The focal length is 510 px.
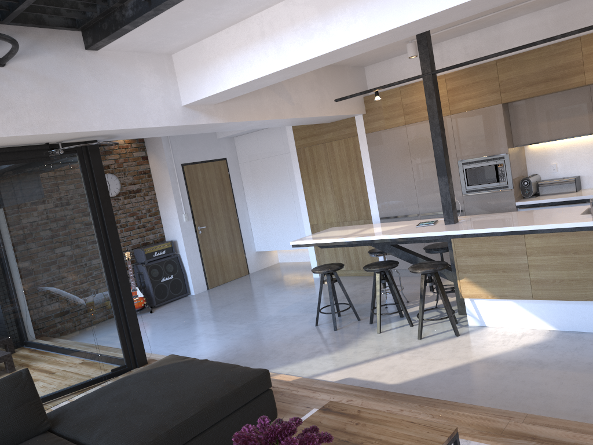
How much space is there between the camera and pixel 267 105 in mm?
5390

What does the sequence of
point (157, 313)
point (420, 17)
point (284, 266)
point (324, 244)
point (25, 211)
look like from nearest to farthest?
point (420, 17) → point (25, 211) → point (324, 244) → point (157, 313) → point (284, 266)

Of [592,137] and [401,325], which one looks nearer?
[401,325]

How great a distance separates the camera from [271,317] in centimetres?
619

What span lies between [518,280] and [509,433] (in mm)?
1961

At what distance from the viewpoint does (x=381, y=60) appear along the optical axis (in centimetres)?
663

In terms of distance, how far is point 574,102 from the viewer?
546 centimetres

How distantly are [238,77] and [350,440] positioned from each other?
2930 mm

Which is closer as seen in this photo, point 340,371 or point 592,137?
point 340,371

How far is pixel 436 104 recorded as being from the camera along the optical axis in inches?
187

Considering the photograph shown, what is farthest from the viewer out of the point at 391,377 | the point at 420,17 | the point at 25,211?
the point at 25,211

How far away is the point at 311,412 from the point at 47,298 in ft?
8.17

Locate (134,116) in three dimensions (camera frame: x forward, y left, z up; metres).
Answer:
(4.18, 1.32, 0.93)

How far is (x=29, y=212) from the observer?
13.8 feet

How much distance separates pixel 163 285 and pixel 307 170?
2894 millimetres

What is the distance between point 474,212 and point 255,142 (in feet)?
13.7

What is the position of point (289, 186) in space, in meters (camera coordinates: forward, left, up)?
(8.66, 0.11, 0.74)

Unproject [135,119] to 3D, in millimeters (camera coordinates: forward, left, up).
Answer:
(4188, 1311, 903)

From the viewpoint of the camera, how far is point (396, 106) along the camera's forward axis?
21.4 feet

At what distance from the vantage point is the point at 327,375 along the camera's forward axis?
13.8 ft

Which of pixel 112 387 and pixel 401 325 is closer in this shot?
pixel 112 387

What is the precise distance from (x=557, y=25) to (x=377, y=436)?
5028 mm

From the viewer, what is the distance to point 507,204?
19.4 feet
